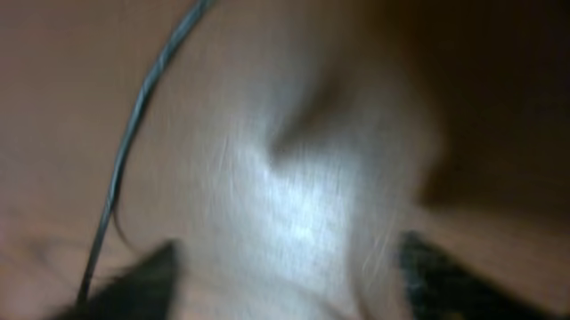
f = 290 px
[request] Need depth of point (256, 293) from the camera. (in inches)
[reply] 6.3
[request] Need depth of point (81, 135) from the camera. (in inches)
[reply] 6.2
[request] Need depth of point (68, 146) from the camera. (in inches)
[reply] 6.5
